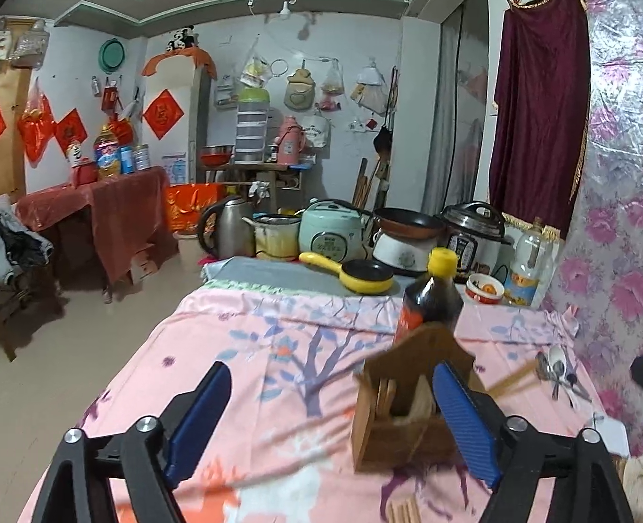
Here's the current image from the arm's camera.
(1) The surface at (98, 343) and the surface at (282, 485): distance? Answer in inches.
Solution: 57 in
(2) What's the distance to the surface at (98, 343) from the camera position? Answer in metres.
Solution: 1.16 m
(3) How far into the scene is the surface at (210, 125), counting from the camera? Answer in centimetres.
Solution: 228 cm
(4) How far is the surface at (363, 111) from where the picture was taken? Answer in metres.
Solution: 2.19 m
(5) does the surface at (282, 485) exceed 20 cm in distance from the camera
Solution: yes
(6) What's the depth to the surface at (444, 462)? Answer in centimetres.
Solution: 30 cm
